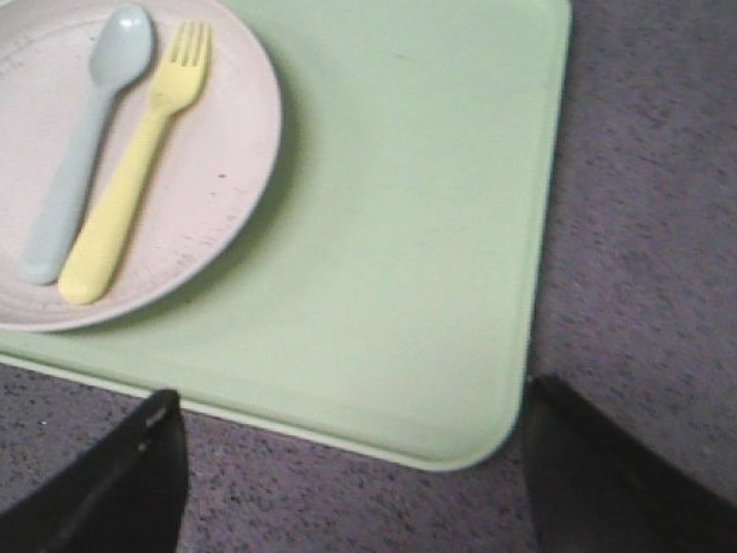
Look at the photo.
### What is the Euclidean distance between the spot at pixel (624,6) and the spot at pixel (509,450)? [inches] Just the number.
9.6

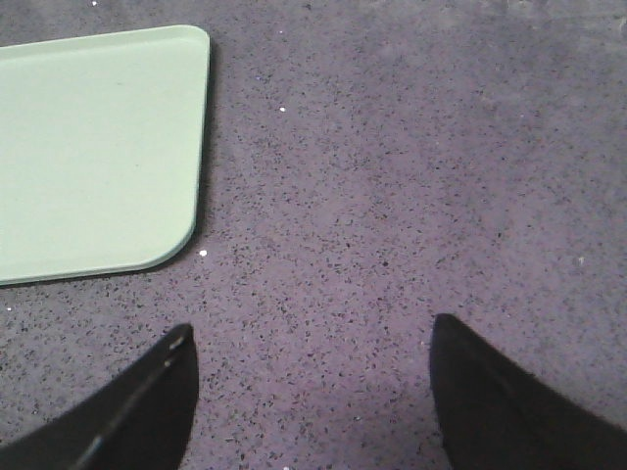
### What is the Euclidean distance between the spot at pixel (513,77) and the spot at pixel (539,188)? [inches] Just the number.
4.5

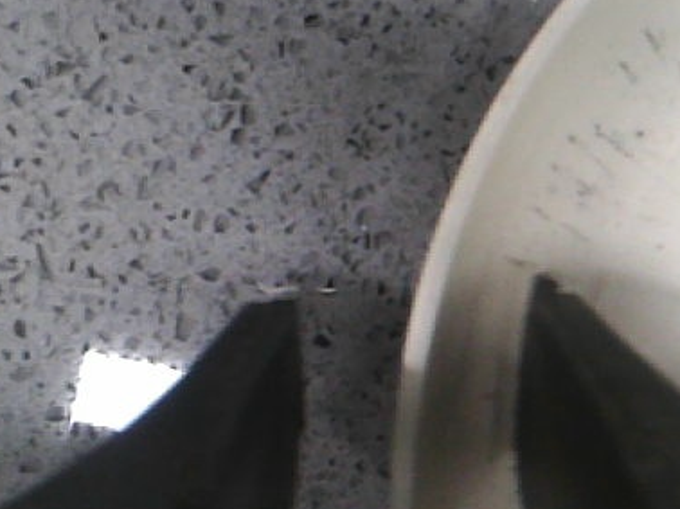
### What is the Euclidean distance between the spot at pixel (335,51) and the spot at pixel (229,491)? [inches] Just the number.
2.9

